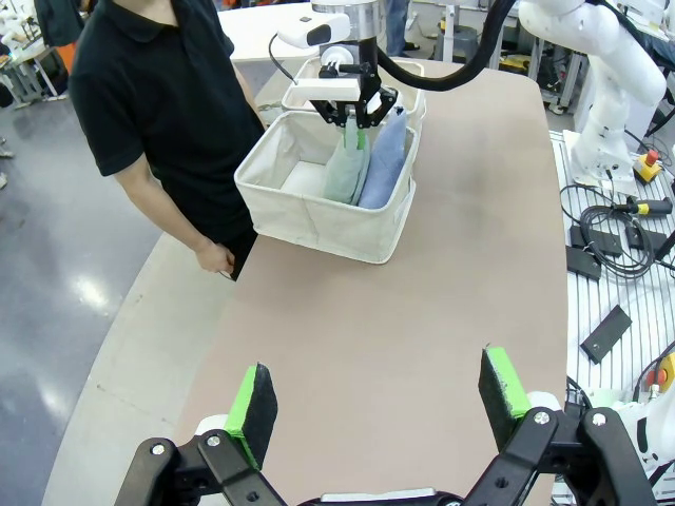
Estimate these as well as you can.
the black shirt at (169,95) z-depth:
65 cm
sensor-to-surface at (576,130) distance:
211 cm
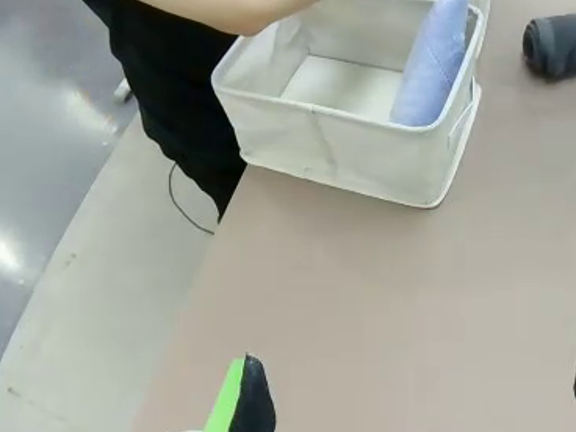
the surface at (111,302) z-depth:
173 cm
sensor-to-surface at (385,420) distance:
54 cm
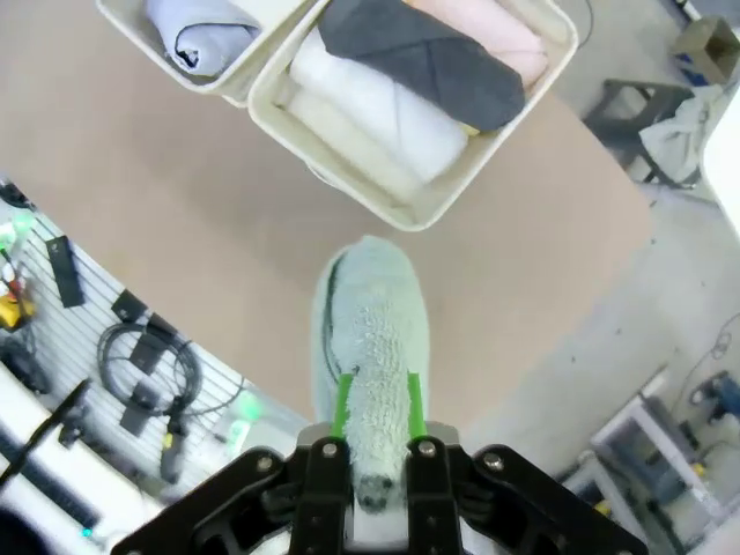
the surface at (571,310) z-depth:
58 cm
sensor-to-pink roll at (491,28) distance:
38 cm
